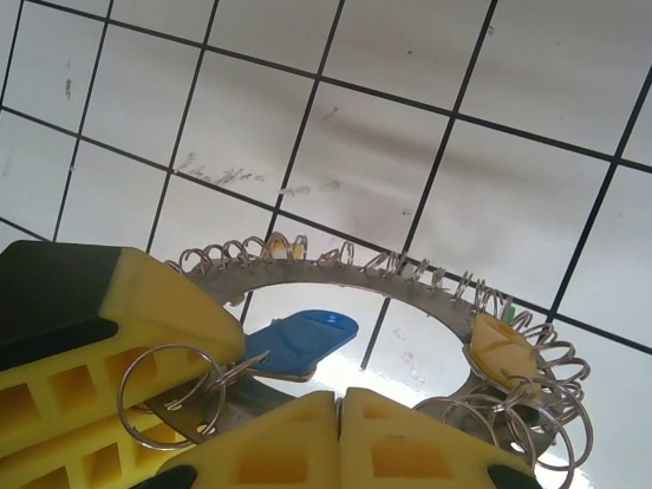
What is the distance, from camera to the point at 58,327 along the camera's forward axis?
93mm

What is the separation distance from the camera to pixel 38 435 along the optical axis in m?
0.097

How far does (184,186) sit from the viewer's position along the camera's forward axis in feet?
1.222

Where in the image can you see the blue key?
(299,339)

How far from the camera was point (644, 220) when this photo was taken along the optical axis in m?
0.271

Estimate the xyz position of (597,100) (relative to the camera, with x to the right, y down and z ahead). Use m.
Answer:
(0.163, -0.086, 0.276)

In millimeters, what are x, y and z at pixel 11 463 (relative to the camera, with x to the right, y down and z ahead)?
(-66, 46, 98)

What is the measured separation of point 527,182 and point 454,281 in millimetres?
78

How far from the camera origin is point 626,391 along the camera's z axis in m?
0.278

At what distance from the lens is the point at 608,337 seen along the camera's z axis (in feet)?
0.919

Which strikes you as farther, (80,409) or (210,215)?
(210,215)

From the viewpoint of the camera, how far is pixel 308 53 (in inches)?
13.13

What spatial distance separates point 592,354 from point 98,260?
0.928 feet

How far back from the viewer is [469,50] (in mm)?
298

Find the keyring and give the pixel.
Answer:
(412,292)

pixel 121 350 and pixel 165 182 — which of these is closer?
pixel 121 350

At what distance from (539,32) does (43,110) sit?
1.340ft

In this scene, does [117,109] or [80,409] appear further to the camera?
[117,109]

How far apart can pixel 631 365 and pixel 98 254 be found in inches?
11.67
